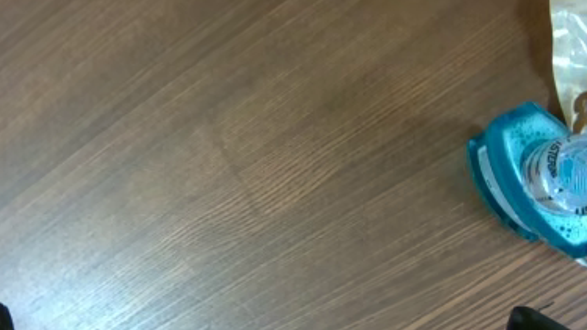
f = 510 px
The camera is separated from point 24,14 by 471 millimetres.
Checking point 536,41 against point 138,36, the one with less depth is point 536,41.
Looking through the camera, point 246,114 is about 415 millimetres away.
Between point 179,60 and point 171,132, the distance is 63 millimetres.
Point 171,132 has a depth from the camera of 428 millimetres.
The depth of point 179,60 is 431 millimetres.
Point 306,182 appears at a camera distance of 401 millimetres.
